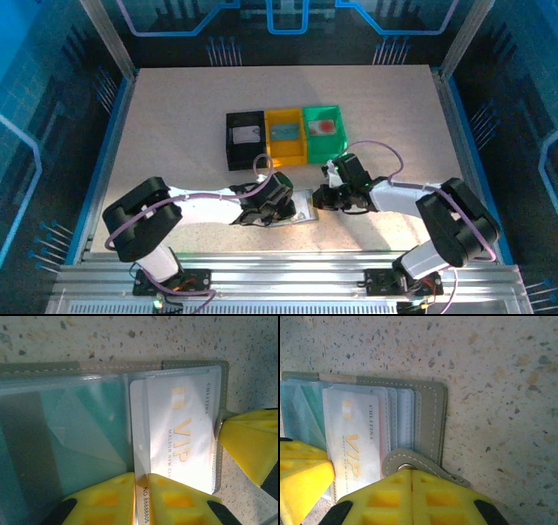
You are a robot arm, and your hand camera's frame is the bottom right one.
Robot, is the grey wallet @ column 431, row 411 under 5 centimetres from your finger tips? yes
